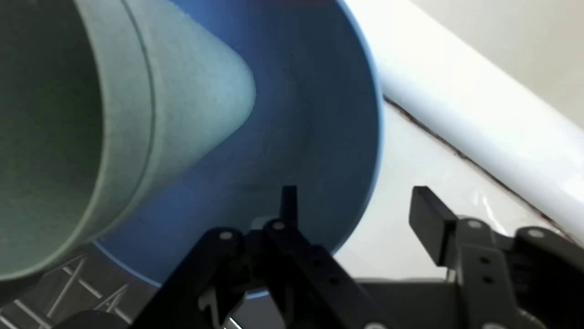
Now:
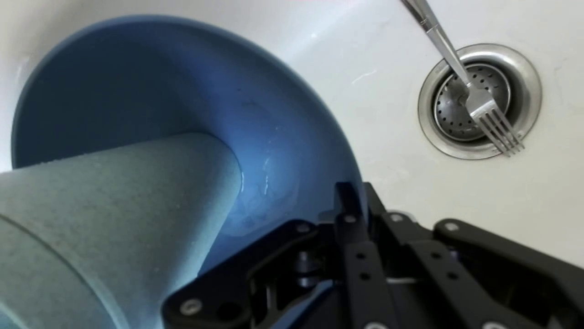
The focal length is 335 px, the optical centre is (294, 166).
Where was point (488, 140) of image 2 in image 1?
out of view
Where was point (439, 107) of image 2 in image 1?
out of view
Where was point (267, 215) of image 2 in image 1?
out of view
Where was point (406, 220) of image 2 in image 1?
on the gripper
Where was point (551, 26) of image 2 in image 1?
out of view
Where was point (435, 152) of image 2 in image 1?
out of view
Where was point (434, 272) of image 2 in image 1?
on the gripper
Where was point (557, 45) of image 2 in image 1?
out of view
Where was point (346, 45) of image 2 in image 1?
out of view
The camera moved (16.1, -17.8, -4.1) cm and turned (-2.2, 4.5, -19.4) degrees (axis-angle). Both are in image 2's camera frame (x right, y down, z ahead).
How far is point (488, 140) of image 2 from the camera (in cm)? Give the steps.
Same point in image 1: out of view, so can't triangulate
Depth ≈ 35.5 cm
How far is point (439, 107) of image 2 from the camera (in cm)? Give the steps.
Same point in image 1: out of view, so can't triangulate
Depth ≈ 35.5 cm
